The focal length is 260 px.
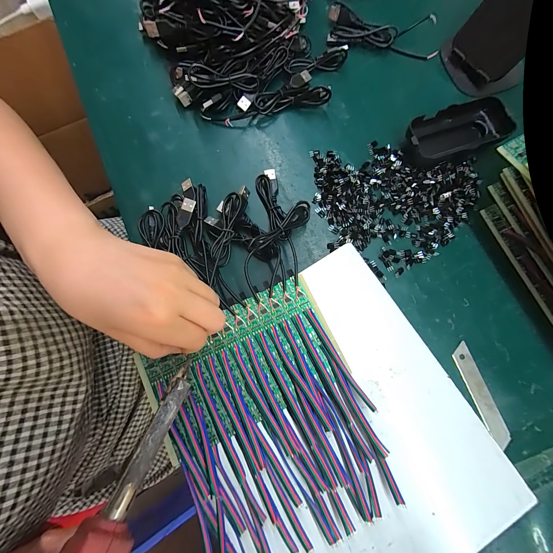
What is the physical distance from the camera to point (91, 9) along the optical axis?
0.35 metres

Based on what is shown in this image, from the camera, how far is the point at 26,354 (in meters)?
0.16

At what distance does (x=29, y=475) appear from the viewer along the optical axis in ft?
0.53

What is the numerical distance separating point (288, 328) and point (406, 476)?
0.15 metres

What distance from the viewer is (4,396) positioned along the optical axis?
0.523ft

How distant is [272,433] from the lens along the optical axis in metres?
0.21

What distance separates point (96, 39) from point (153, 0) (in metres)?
0.11

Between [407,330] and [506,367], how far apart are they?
4.76 inches

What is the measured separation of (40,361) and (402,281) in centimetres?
30.7

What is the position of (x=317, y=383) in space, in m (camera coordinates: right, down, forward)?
(0.035, 0.092, 0.222)

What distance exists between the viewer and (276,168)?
297mm

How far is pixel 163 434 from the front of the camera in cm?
17.6

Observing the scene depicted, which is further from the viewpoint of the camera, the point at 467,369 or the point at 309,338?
the point at 467,369

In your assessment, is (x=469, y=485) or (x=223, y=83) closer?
(x=469, y=485)

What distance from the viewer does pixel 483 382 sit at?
0.832 ft

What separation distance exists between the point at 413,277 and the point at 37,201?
0.33 meters

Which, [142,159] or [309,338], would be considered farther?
[142,159]

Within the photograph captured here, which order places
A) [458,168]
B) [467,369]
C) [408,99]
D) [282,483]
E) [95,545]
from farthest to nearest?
[408,99] → [458,168] → [467,369] → [282,483] → [95,545]

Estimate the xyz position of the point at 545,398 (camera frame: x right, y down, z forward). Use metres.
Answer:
(0.260, 0.117, 0.249)

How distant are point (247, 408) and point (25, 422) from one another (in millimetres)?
149

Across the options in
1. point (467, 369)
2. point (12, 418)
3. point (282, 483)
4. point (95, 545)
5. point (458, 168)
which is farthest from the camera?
point (458, 168)

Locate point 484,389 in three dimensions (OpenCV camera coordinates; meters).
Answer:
(0.203, 0.110, 0.252)

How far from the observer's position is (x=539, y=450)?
9.47 inches
